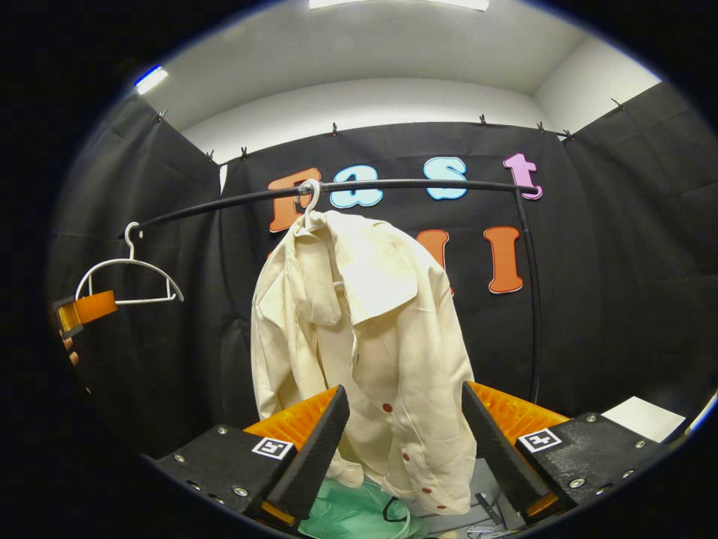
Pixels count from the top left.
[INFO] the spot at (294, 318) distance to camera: 36.7 centimetres
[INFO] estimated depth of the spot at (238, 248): 119.1 centimetres
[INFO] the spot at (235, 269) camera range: 117.6 centimetres
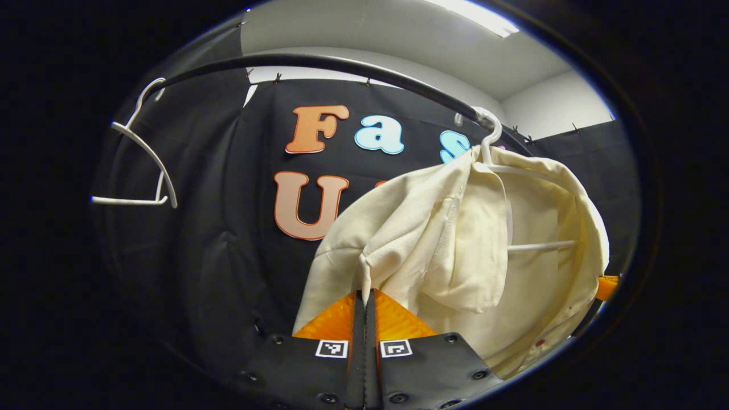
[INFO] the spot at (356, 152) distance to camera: 78.3 centimetres
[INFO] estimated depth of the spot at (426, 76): 145.5 centimetres
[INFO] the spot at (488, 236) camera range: 15.5 centimetres
